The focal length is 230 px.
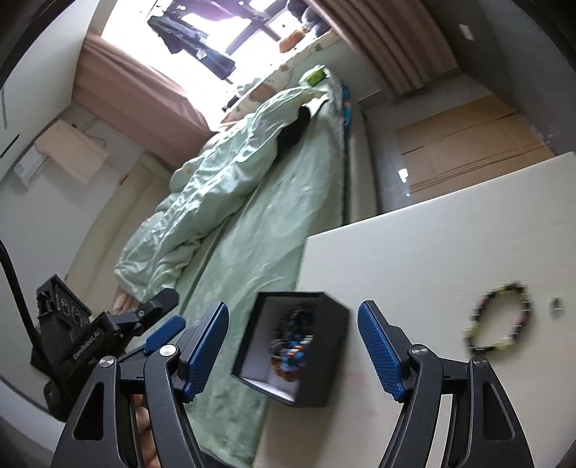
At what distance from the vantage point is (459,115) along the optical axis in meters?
0.774

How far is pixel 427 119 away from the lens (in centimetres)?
93.2

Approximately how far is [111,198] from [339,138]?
7.091 ft

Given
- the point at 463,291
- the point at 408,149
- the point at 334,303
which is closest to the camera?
the point at 463,291

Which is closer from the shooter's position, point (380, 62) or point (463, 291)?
point (463, 291)

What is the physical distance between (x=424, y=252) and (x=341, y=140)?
597mm

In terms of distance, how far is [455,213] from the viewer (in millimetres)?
202

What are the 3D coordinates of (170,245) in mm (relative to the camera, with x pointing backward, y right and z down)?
(-844, -476, 40)

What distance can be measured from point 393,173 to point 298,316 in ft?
2.974

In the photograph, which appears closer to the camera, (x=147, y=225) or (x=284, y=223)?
(x=284, y=223)

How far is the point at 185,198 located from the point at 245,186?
620mm

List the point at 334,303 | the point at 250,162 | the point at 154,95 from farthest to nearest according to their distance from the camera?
the point at 154,95 → the point at 250,162 → the point at 334,303

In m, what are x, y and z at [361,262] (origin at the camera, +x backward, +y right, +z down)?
(-0.264, 0.089, 0.034)

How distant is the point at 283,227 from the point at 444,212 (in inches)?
11.65

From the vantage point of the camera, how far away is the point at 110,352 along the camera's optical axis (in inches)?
4.28

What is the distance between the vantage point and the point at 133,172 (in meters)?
1.951

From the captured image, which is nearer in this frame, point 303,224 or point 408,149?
point 303,224

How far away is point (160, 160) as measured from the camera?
6.831ft

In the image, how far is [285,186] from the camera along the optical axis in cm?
53.9

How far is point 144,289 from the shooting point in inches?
41.50

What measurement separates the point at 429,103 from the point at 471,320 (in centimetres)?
135.6

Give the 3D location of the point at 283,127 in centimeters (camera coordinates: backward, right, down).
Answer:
(-64.4, -1.4, -32.6)

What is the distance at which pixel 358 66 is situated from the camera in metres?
1.155
